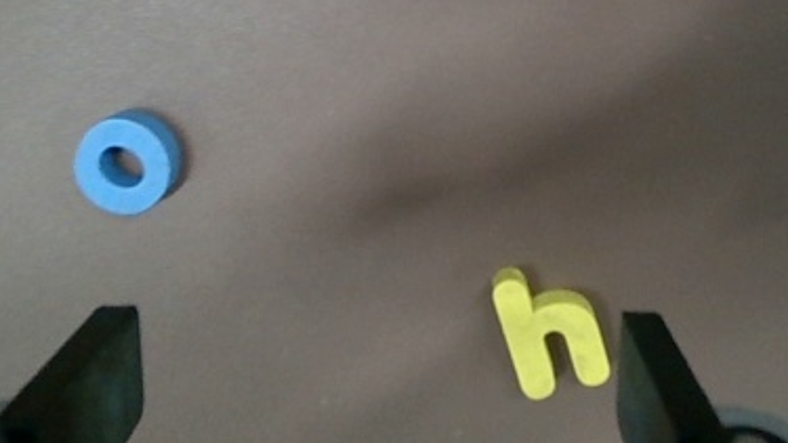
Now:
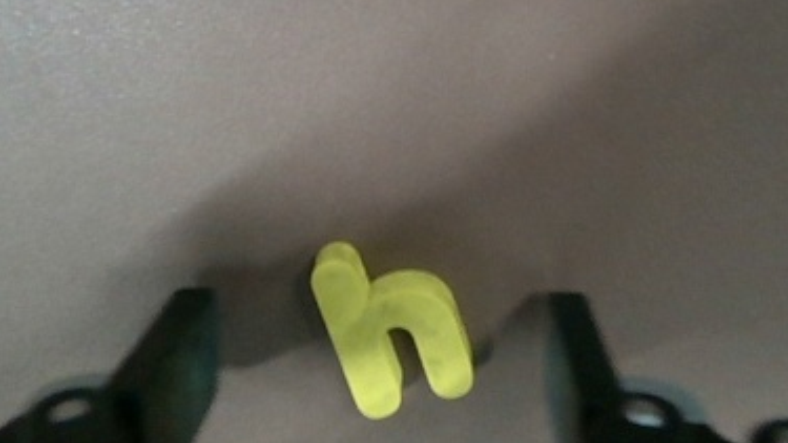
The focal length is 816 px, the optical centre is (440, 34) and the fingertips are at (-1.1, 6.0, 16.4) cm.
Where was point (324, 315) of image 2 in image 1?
[501, 320]
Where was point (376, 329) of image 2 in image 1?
[538, 332]
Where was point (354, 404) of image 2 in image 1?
[520, 388]
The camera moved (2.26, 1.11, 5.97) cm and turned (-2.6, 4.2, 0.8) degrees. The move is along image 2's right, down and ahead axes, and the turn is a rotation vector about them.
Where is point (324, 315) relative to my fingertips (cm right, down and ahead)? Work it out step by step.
Same point in image 1: (501, 320)
Lens distortion: small
Without the rotation = (501, 320) rotated by (2.6, -4.2, -0.8) degrees = (444, 278)
Shift in x = 444 - 324 = 120 px
Pixels from centre = 444 - 440 = 4 px
Depth = (focal length * move right - pixels from centre * move ahead) / shift = (816 * 2.26 - 4 * 5.97) / 120 = (1844.16 - 23.88) / 120 = 1820.28 / 120 = 15.2 cm
Right of the camera = (x - centre x) * depth / focal length = (324 - 440) * 15.2 / 816 = -2.2 cm
Down from the camera = (y - centre y) * depth / focal length = (315 - 34) * 15.2 / 816 = 5.2 cm
From the fingertips = (right, down, depth) - fingertips = (-2.2, 5.2, 15.2) - (-1.1, 6.0, 16.4) = (-1.1, -0.8, -1.2) cm
Between the fingers? yes
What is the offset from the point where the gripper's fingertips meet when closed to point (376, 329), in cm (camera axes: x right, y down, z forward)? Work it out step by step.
Same point in image 1: (538, 332)
Lens distortion: small
Without the rotation = (538, 332) rotated by (2.6, -4.2, -0.8) degrees = (481, 288)
Shift in x = 481 - 376 = 105 px
Pixels from centre = 481 - 440 = 41 px
Depth = (focal length * move right - pixels from centre * move ahead) / shift = (816 * 2.26 - 41 * 5.97) / 105 = (1844.16 - 244.77) / 105 = 1599.39 / 105 = 15.2 cm
Right of the camera = (x - centre x) * depth / focal length = (376 - 440) * 15.2 / 816 = -1.2 cm
Down from the camera = (y - centre y) * depth / focal length = (329 - 34) * 15.2 / 816 = 5.5 cm
From the fingertips = (right, down, depth) - fingertips = (-1.2, 5.5, 15.2) - (-1.1, 6.0, 16.4) = (-0.1, -0.5, -1.2) cm
Between the fingers? yes
